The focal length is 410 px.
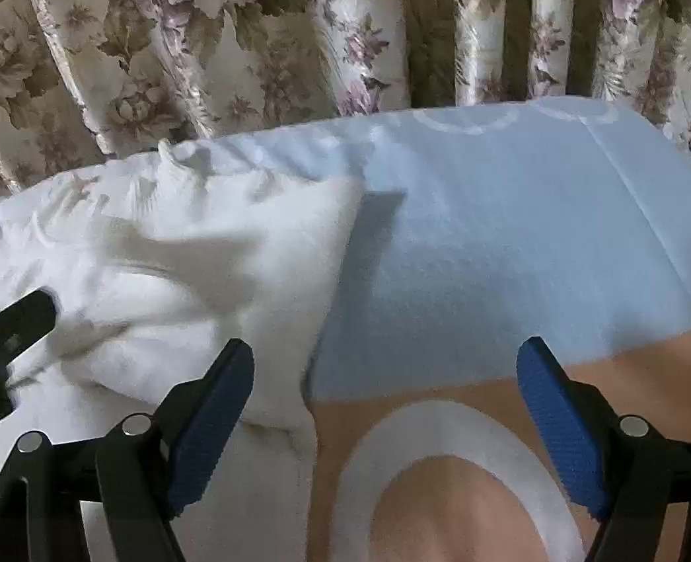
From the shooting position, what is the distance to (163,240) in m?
0.247

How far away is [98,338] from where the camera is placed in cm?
20.3

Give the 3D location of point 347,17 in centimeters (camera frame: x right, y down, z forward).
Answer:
(-0.3, -27.8, 36.9)

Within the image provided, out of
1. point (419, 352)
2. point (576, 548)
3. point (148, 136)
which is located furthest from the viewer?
point (148, 136)

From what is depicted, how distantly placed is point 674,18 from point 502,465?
576 millimetres

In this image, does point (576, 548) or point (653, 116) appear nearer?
point (576, 548)

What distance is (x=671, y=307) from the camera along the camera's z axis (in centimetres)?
16.3

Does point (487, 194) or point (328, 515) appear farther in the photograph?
point (487, 194)

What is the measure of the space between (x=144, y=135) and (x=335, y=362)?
568 mm

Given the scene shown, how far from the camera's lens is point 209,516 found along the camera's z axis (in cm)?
14.5

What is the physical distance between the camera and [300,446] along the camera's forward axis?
0.158m

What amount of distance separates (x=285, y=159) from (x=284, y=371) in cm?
17.7

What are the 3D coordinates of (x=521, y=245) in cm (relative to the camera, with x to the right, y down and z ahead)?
(9.6, -1.8, 20.7)

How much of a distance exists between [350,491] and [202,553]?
69 mm

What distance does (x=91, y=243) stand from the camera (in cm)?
26.4

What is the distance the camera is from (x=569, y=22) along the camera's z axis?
34.0cm

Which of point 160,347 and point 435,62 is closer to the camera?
point 160,347

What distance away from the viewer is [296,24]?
45.4 centimetres

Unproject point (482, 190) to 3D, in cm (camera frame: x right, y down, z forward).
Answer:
(8.4, -5.5, 23.7)

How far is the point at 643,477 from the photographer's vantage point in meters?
0.052

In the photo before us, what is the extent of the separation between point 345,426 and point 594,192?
203 millimetres

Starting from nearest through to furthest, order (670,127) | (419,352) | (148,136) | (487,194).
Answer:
(419,352), (487,194), (670,127), (148,136)

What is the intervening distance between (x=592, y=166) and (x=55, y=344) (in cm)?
36.6
